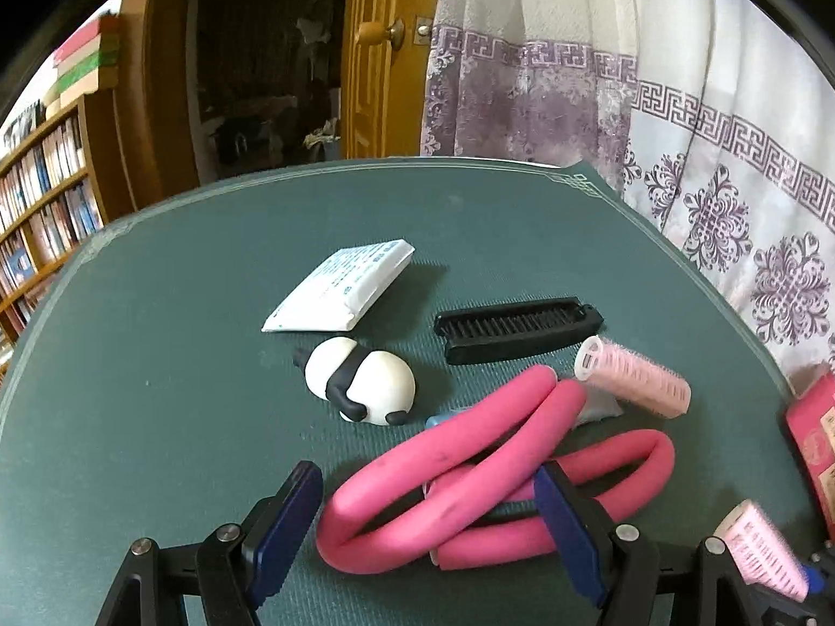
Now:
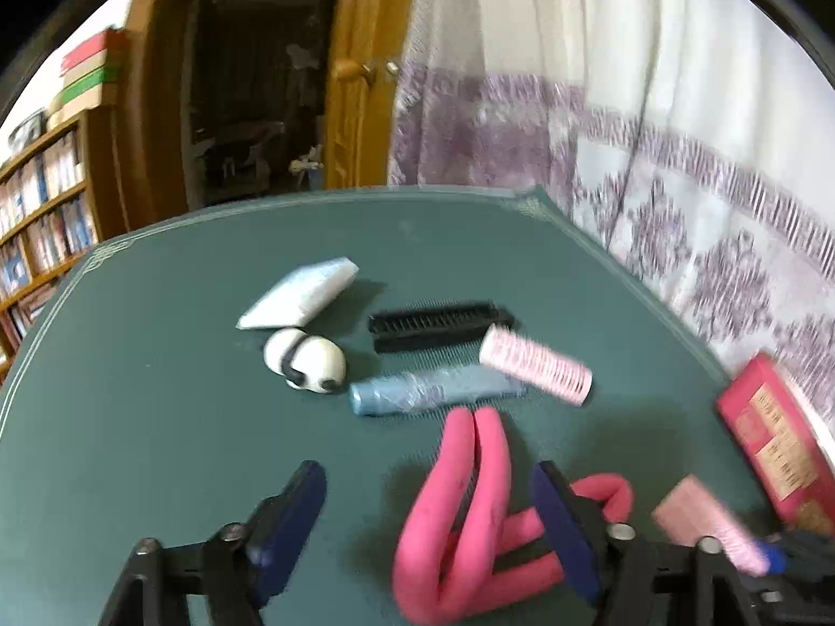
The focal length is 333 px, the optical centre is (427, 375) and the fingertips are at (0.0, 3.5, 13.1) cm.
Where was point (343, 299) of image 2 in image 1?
[395, 289]
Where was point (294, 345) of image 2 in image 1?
[347, 364]
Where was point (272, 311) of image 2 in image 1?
[309, 310]
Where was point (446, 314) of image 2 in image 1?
[530, 314]
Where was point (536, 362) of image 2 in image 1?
[644, 372]
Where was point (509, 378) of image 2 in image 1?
[611, 396]
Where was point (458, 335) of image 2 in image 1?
[546, 341]
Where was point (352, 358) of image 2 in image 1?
[420, 375]
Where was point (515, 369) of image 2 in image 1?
[626, 382]
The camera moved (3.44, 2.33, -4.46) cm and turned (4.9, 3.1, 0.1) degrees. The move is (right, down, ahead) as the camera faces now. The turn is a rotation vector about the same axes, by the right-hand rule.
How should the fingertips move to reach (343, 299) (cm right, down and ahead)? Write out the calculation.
Same point in image 1: (395, 289)
Lens distortion: too large to triangulate
Depth ≈ 24.8 cm
Right of the camera ≈ -6.5 cm
Down from the camera ≈ -5.9 cm
Offset = (right, down, depth) − fingertips = (-6.5, -5.9, 24.8) − (0.0, 3.5, 13.1) = (-6.5, -9.4, 11.7) cm
Would closing now pinch that exact spot? no
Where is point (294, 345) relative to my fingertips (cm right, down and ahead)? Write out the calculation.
Same point in image 1: (347, 364)
Lens distortion: small
With the camera's turn undone = (347, 364) rotated by (-4.9, -3.1, -0.1) degrees = (328, 393)
Parallax in y = 393 − 345 = 48 px
Pixels from centre = 393 − 375 = 18 px
Depth = (focal length × move down − pixels from centre × move ahead) / parallax = (333 × 2.33 − 18 × (-4.46)) / 48 = (775.89 − (-80.28)) / 48 = 856.17 / 48 = 17.8 cm
Right of the camera ≈ -7.6 cm
Down from the camera ≈ -1.7 cm
Offset = (right, down, depth) − fingertips = (-7.6, -1.7, 17.8) − (0.0, 3.5, 13.1) = (-7.6, -5.2, 4.7) cm
Would closing now pinch that exact spot? no
